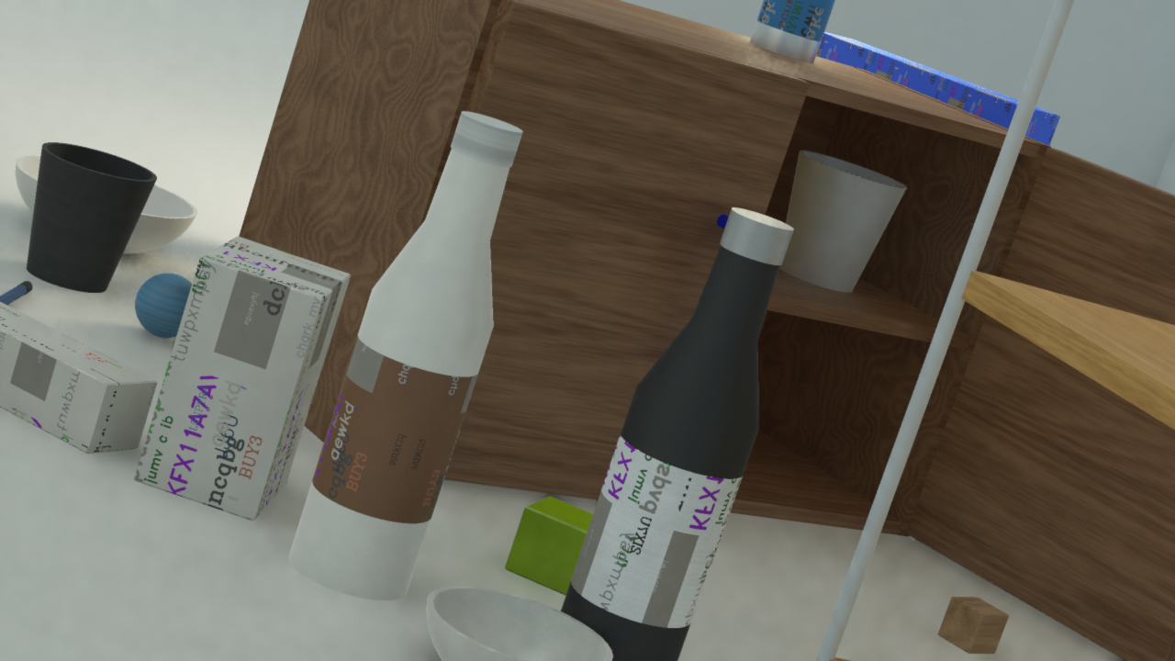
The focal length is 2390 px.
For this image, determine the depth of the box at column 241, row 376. roughly 1.18m
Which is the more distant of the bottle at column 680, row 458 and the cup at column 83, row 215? the cup
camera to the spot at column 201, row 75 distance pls roughly 2.57m
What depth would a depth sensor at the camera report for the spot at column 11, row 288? roughly 1.47m
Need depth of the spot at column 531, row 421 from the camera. roughly 1.38m
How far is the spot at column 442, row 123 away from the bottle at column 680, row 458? roughly 0.31m
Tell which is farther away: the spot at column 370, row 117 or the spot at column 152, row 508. the spot at column 370, row 117
